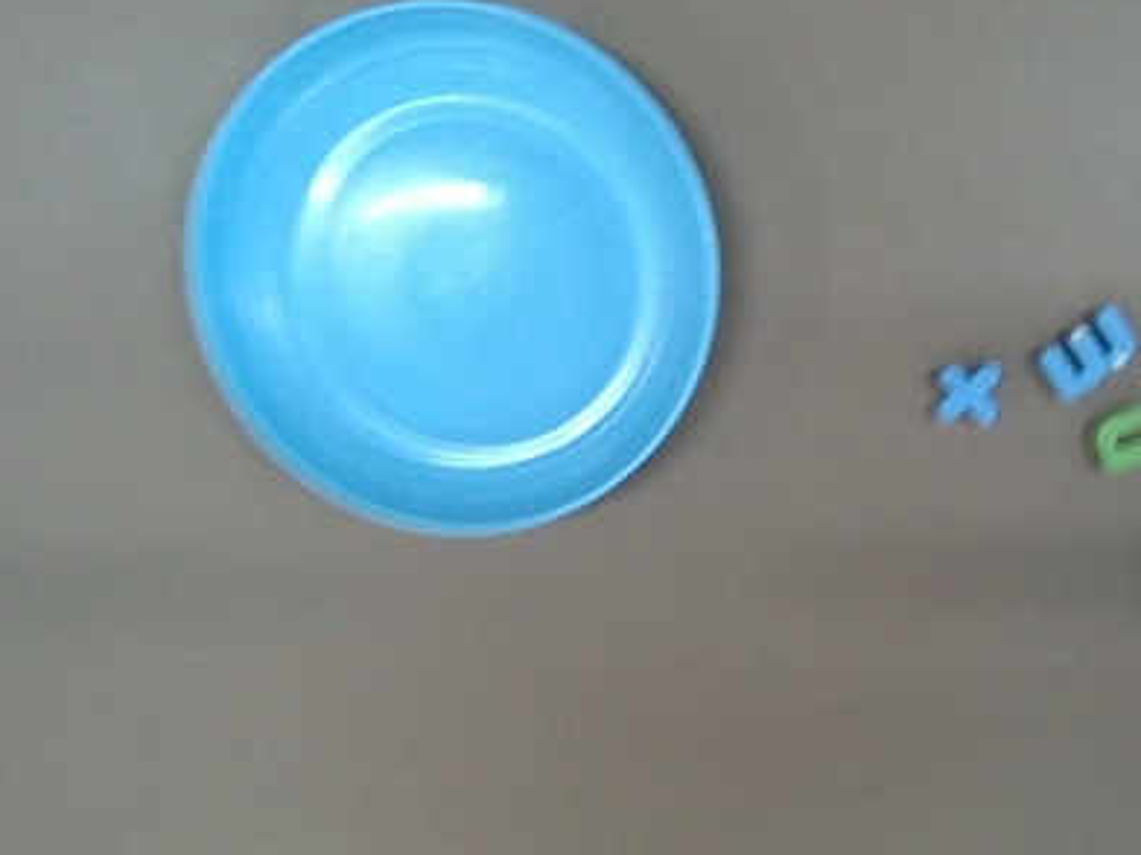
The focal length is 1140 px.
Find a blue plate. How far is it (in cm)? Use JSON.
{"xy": [459, 255], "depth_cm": 44.5}
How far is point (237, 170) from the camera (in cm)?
42.4
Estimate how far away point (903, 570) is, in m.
0.492
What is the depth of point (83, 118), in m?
0.433
